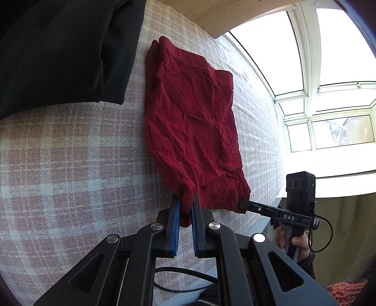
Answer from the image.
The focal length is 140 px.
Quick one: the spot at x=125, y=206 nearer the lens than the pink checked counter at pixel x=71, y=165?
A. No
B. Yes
A. No

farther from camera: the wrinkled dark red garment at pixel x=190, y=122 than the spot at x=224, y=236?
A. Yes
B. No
A. Yes

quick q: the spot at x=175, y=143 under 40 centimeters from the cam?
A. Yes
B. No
A. Yes

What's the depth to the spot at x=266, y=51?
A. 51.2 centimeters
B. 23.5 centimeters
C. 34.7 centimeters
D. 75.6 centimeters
A. 51.2 centimeters

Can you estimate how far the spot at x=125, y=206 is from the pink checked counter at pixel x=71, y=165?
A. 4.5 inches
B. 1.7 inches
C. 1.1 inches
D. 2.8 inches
D. 2.8 inches

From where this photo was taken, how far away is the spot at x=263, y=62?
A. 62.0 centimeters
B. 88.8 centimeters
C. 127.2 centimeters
A. 62.0 centimeters

